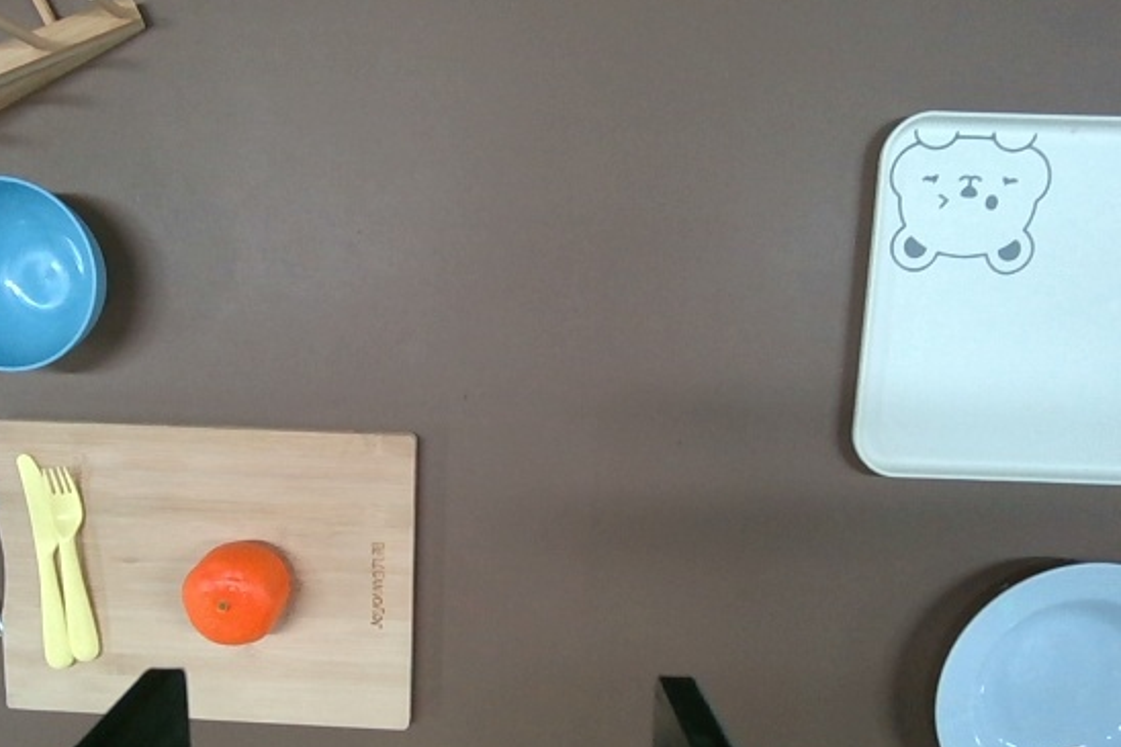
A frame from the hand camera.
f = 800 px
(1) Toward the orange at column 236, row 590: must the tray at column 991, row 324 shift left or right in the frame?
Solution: Left.
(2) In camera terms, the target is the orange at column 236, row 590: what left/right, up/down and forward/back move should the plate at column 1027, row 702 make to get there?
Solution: Left by 24 inches, up by 4 inches, back by 2 inches.
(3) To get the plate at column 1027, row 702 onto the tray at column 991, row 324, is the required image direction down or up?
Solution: Up.
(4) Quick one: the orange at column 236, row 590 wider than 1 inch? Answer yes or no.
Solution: Yes.
